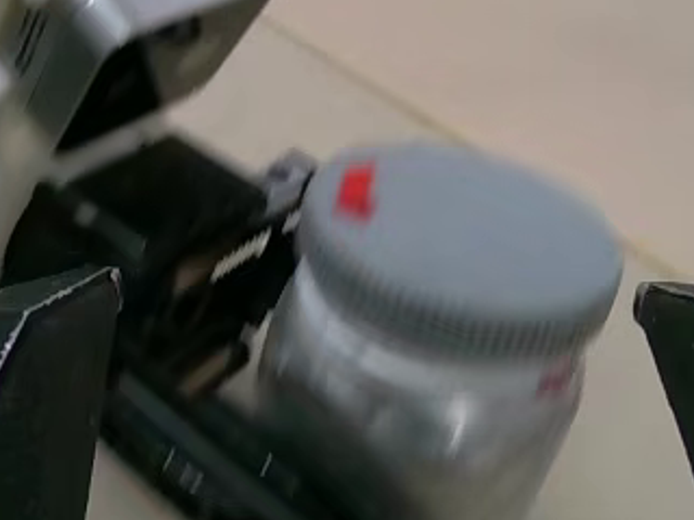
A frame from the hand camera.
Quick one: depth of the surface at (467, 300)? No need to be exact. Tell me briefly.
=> 13 centimetres, roughly.
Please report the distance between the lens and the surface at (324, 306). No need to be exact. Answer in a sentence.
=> It's roughly 14 centimetres from the lens.
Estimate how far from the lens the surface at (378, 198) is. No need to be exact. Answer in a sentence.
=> That's 14 centimetres.
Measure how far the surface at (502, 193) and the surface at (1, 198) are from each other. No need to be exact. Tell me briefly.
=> roughly 9 centimetres
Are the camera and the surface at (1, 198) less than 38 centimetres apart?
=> Yep.
